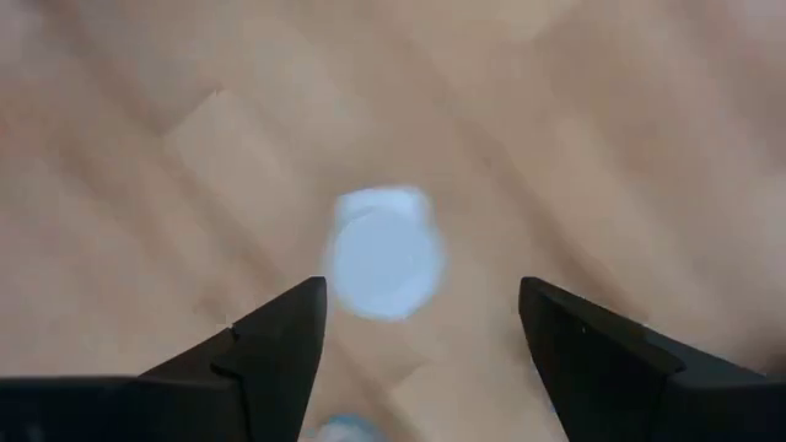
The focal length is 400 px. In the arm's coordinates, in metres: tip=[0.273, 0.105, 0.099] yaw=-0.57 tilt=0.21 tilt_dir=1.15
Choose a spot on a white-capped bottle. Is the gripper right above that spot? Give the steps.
White-capped bottle: at (383, 251)
Going straight down, the gripper lands at: (422, 263)
Gap right in the image ≈ -0.014 m
Gap up in the image ≈ 0.005 m
Image right, in the arm's axes = (cos(yaw), sin(yaw)) = (cos(-0.57), sin(-0.57)) = (0.842, -0.540)
Image up, in the arm's axes = (-sin(yaw), cos(yaw)) = (0.540, 0.842)
Move = gap right × image right + gap up × image up = -0.014 × (0.842, -0.540) + 0.005 × (0.540, 0.842) = (-0.009, 0.012) m
Target = tip + move = (0.273, 0.105) + (-0.009, 0.012) = (0.264, 0.117) m
Distance to move = √((-0.009)² + 0.012²) = 0.015 m
Lined up (within 0.02 m)? 0.015 < 0.02, so yes
